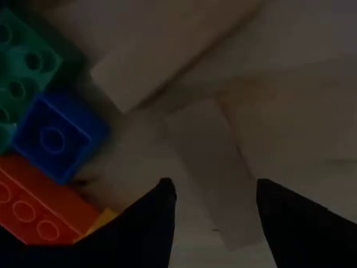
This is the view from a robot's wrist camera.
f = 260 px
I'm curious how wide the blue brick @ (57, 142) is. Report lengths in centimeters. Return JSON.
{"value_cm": 3.3}
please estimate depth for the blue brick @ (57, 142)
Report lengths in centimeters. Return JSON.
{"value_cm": 12.1}
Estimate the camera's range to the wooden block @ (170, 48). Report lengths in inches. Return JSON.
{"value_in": 4.3}
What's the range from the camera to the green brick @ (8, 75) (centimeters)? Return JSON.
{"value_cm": 11.1}
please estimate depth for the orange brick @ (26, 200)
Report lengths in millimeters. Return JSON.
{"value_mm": 131}
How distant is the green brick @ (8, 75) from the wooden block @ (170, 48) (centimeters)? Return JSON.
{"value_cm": 7.2}
